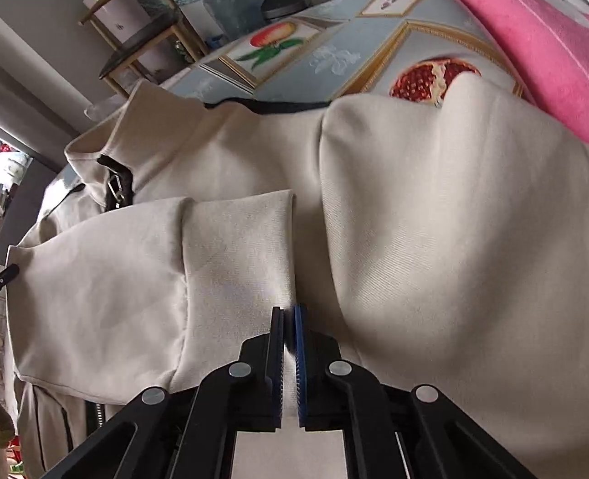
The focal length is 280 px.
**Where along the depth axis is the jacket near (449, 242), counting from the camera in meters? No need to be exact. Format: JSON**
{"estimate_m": 0.10}

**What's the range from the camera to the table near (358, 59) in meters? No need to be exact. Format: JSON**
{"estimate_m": 0.19}

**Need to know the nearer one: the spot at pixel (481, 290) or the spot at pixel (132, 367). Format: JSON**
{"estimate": "spot at pixel (481, 290)"}

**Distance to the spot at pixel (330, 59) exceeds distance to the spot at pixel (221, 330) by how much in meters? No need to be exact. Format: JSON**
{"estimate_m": 0.08}

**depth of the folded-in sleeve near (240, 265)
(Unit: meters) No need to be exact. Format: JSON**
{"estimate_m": 0.14}

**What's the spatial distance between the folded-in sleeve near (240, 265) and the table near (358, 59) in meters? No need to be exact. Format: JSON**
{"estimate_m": 0.19}

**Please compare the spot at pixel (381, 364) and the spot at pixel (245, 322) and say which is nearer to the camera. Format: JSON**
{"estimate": "spot at pixel (381, 364)"}

